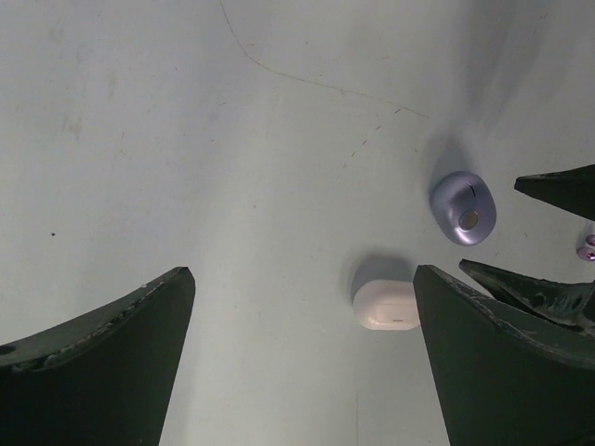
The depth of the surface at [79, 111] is 213 mm.
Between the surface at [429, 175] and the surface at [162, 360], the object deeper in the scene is the surface at [429, 175].
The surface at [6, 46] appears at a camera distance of 195 mm.
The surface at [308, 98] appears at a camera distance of 259 mm.
